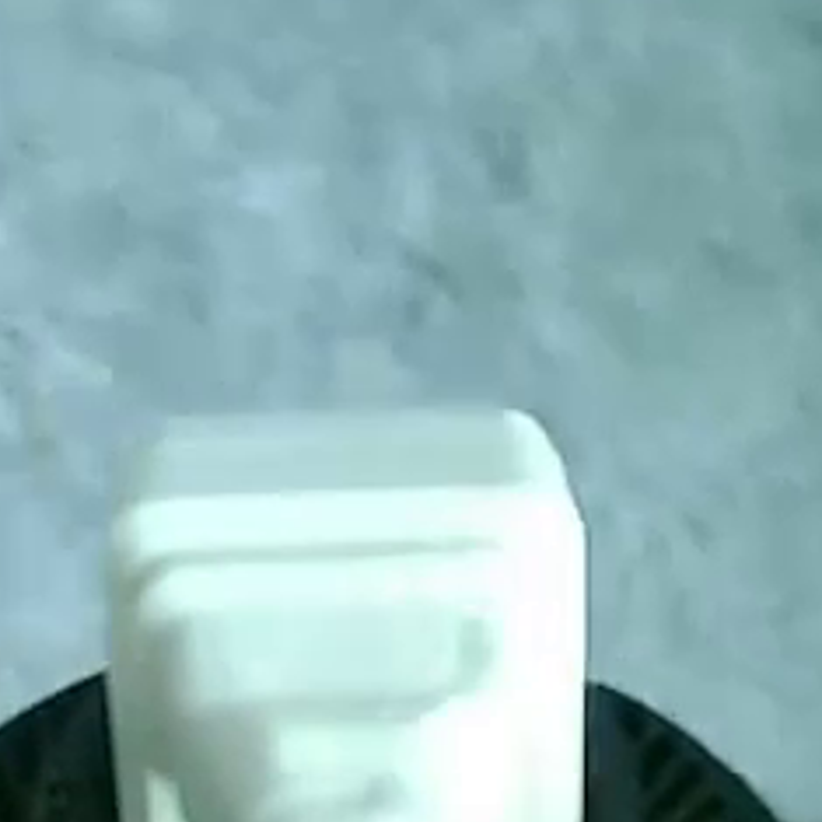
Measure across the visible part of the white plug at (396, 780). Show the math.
Real size ≈ 3.2 cm
Opposite edges: (120, 780), (582, 780)
Apparent size = 582 − 120 = 462 px
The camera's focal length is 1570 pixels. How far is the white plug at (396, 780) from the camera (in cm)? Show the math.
Distance = focal length × real size / apparent size = 1570 × 3.2 / 462 = 10.9 cm
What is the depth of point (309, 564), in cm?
10.4
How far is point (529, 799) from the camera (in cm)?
10.7
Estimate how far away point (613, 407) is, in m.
0.212
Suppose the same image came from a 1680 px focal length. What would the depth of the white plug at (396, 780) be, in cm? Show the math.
Distance = focal length × real size / apparent size = 1680 × 3.2 / 462 = 11.6 cm
